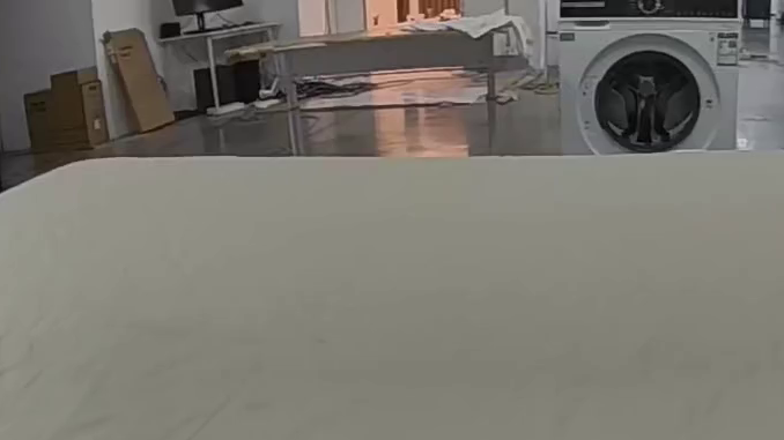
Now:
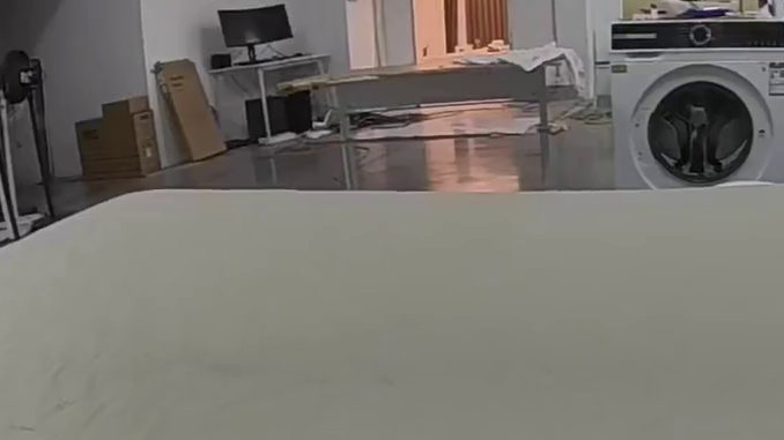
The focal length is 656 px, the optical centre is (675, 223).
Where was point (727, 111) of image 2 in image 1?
[675, 81]
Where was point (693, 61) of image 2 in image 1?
[641, 30]
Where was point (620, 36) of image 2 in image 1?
[569, 5]
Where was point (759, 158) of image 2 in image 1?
[706, 129]
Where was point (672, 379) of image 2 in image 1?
[601, 338]
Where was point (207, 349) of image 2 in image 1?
[146, 313]
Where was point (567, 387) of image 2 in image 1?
[496, 345]
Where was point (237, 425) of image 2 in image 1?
[172, 386]
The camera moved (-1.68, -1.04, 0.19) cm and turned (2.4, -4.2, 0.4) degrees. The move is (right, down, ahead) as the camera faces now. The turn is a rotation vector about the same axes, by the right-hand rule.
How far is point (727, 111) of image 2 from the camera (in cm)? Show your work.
In image 1: (675, 81)
Lens distortion: small
Without the rotation = (675, 81) rotated by (-2.4, 4.2, -0.4) degrees = (722, 109)
Parallax in x = 722 - 727 = -5 px, too small to triangulate
Estimated depth ≈ 221.5 cm
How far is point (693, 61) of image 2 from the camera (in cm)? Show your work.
In image 1: (641, 30)
Lens distortion: small
Without the rotation = (641, 30) rotated by (-2.4, 4.2, -0.4) degrees = (688, 60)
Parallax in x = 688 - 693 = -5 px, too small to triangulate
Estimated depth ≈ 208.6 cm
